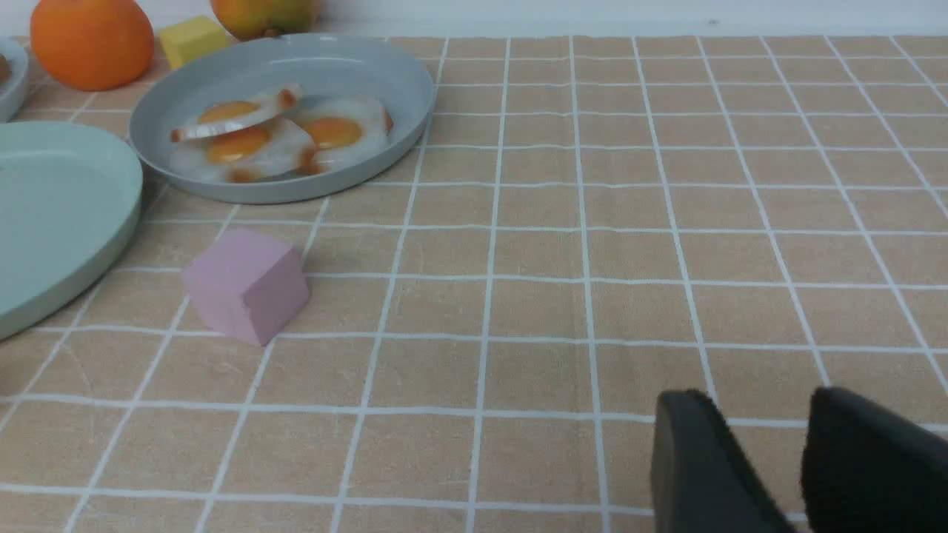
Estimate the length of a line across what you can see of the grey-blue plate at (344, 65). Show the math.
Physical span ≈ 18.3 cm
Edges: (130, 141), (434, 97)
Span in pixels = √((434 - 130)² + (141 - 97)²) = 307 px
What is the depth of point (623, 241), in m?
0.356
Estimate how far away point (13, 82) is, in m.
0.453
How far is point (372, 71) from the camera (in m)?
0.474
